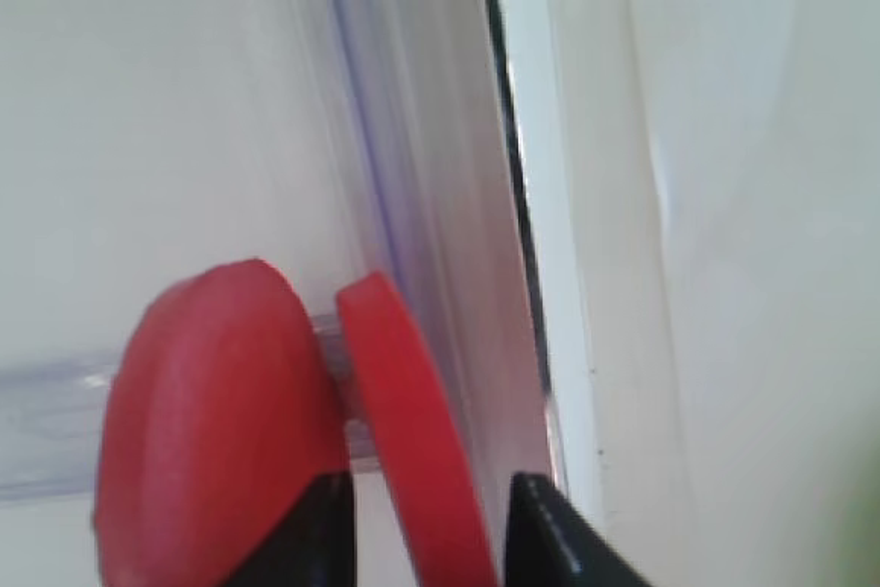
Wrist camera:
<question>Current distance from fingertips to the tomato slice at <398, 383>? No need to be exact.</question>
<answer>0.04 m</answer>
